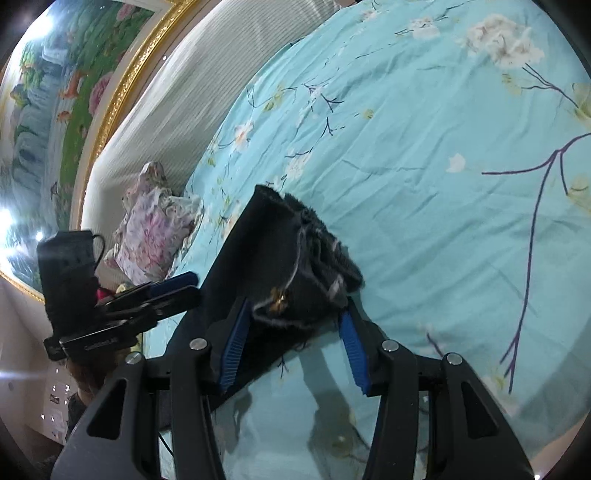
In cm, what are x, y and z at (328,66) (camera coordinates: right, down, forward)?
(5.8, -29.3, 29.0)

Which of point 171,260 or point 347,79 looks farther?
point 171,260

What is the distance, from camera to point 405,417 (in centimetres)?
4.2

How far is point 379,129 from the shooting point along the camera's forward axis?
6.10 inches

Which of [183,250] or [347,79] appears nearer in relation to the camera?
[347,79]

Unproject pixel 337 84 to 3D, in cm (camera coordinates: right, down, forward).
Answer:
(5.7, -20.7, 24.0)

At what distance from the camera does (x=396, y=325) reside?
0.10 meters

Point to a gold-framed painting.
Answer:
[55, 92]

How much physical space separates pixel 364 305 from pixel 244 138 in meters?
0.47

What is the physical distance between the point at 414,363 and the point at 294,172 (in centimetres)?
21.8

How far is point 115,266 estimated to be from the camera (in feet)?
2.36

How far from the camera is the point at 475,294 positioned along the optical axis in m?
0.07

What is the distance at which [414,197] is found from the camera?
0.379 feet

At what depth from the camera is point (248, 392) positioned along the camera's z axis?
0.16m

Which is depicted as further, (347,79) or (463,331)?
(347,79)

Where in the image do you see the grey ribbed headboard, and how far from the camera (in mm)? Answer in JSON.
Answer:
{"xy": [177, 103], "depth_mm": 529}

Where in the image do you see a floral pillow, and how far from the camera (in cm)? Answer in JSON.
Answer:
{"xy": [151, 229], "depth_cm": 58.5}

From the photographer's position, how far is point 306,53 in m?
0.40

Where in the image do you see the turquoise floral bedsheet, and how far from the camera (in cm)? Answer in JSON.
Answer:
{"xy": [425, 166], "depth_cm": 11.4}

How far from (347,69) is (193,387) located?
1.137ft

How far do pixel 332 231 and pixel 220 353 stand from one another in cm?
11.5
